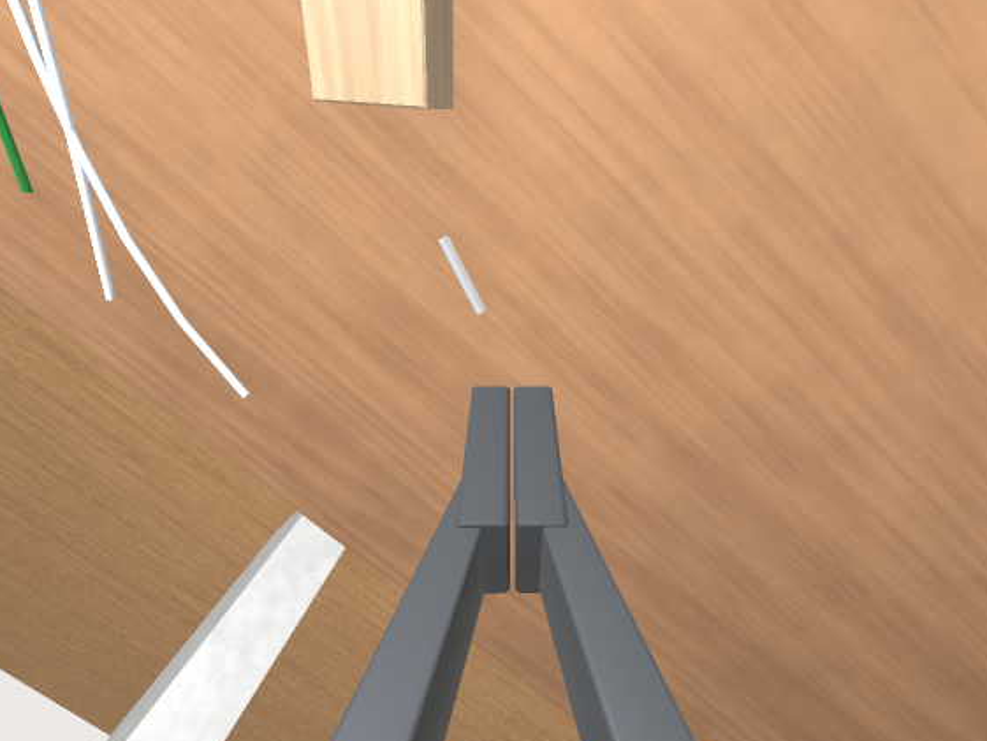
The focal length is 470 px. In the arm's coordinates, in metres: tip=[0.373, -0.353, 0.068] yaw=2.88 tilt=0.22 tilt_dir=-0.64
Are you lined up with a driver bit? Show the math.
Driver bit: pixel (461, 275)
Spot straight below the gripper: (563, 270)
Offset right in the image ≈ -0.049 m
Offset up in the image ≈ -0.004 m
Image right, in the arm's axes = (cos(yaw), sin(yaw)) = (cos(2.88), sin(2.88)) = (-0.966, 0.259)
Image up, in the arm's axes = (-sin(yaw), cos(yaw)) = (-0.259, -0.966)
Move = offset right × image right + offset up × image up = -0.049 × (-0.966, 0.259) + (-0.004) × (-0.259, -0.966) = (0.048, -0.009) m
New position = tip + move = (0.373, -0.353) + (0.048, -0.009) = (0.421, -0.362) m
Distance to move = √(0.048² + (-0.009)²) = 0.049 m
Lined up (within 0.02 m)? 0.049 ≥ 0.02, so no
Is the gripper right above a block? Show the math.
Block: pixel (377, 4)
Spot straight below the gripper: (563, 270)
Offset right in the image ≈ -0.064 m
Offset up in the image ≈ 0.101 m
Image right, in the arm's axes = (cos(yaw), sin(yaw)) = (cos(2.88), sin(2.88)) = (-0.966, 0.259)
Image up, in the arm's axes = (-sin(yaw), cos(yaw)) = (-0.259, -0.966)
Move = offset right × image right + offset up × image up = -0.064 × (-0.966, 0.259) + 0.101 × (-0.259, -0.966) = (0.036, -0.114) m
New position = tip + move = (0.373, -0.353) + (0.036, -0.114) = (0.409, -0.467) m
Distance to move = √(0.036² + (-0.114)²) = 0.120 m
Lined up (within 0.02 m)? 0.120 ≥ 0.02, so no
